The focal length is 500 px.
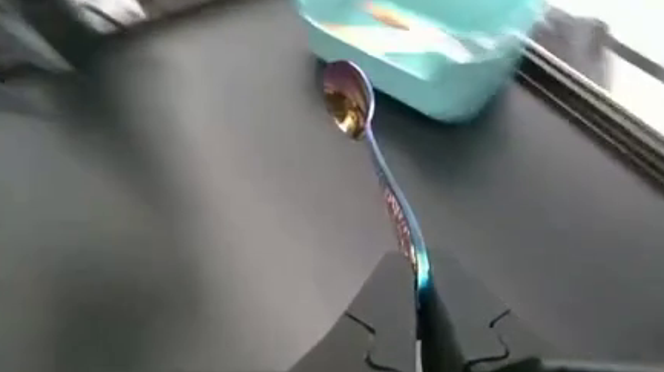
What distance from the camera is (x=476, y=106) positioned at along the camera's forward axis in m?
0.424

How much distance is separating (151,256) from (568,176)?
1.062ft

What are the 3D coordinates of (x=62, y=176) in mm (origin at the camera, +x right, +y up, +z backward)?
(-222, 8, -420)

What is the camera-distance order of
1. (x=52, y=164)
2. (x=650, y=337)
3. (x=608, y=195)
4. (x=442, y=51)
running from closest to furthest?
1. (x=650, y=337)
2. (x=608, y=195)
3. (x=52, y=164)
4. (x=442, y=51)

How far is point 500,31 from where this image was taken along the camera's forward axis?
456mm

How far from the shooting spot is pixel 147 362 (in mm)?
314

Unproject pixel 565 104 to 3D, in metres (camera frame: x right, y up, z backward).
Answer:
(0.208, 0.073, -0.434)

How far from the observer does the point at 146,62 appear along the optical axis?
51.4 centimetres

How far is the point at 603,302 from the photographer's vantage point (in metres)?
0.317

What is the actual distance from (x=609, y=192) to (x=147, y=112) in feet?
1.312

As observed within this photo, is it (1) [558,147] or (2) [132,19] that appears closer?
(1) [558,147]

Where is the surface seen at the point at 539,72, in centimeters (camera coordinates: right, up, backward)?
(19.2, 10.5, -45.0)

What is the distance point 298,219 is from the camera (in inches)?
14.79

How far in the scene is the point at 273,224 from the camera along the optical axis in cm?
37.5

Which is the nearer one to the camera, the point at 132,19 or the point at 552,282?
the point at 552,282

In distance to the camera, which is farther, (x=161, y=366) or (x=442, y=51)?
(x=442, y=51)

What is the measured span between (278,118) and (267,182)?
0.244 ft

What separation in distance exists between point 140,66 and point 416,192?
0.312 metres

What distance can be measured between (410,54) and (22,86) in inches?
14.98

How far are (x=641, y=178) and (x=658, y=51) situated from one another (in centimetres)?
177.9

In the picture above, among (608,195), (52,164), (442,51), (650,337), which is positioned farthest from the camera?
(442,51)

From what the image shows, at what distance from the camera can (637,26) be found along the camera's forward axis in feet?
6.199

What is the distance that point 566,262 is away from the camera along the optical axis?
1.108ft
